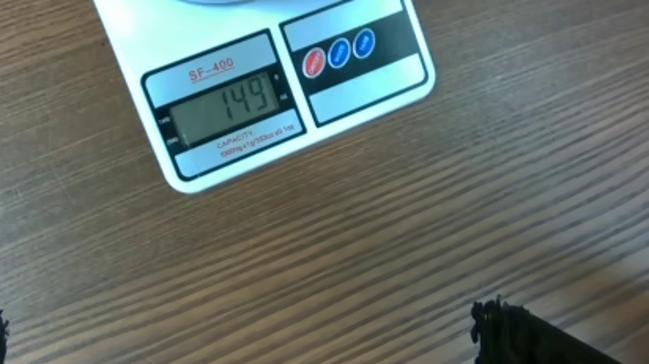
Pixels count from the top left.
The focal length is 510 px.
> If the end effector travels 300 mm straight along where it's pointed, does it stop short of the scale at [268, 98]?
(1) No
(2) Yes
1
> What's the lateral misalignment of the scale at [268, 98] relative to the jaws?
Right 8 mm
